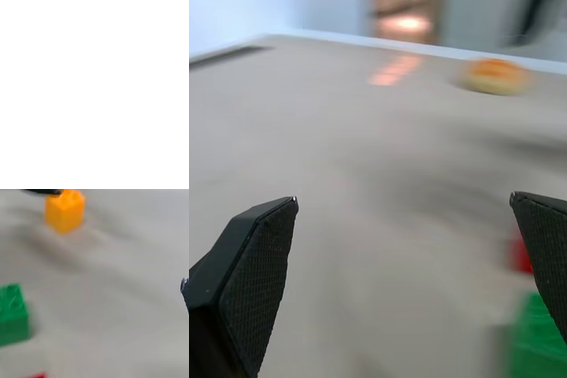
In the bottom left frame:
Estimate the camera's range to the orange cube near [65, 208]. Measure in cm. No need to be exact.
28
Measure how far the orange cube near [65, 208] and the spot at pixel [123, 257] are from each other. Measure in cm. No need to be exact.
7
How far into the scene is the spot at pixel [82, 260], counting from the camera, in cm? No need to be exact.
29
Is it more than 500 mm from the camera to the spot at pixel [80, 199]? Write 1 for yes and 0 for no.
0
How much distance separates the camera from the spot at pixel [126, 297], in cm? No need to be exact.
26
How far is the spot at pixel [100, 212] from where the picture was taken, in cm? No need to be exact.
34
